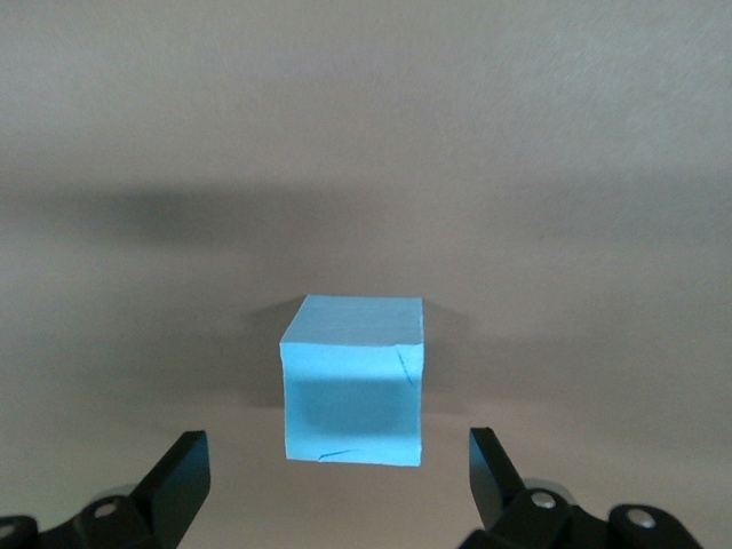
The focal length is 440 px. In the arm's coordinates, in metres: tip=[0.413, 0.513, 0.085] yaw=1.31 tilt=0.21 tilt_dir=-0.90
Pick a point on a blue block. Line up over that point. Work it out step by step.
Blue block: at (351, 351)
Spot straight below the gripper: (349, 404)
Error right in the picture ~ 0.001 m
Error up in the picture ~ 0.024 m
Picture right, in the arm's axes = (cos(yaw), sin(yaw)) = (cos(1.31), sin(1.31)) = (0.258, 0.966)
Picture up, in the arm's axes = (-sin(yaw), cos(yaw)) = (-0.966, 0.258)
Move = error right * picture right + error up * picture up = 0.001 * (0.258, 0.966) + 0.024 * (-0.966, 0.258) = (-0.023, 0.007) m
New position = tip + move = (0.413, 0.513) + (-0.023, 0.007) = (0.390, 0.520) m
Length of the move = sqrt((-0.023)**2 + 0.007**2) = 0.024 m
Lined up before the move (within 0.02 m)? 0.024 >= 0.02, so no
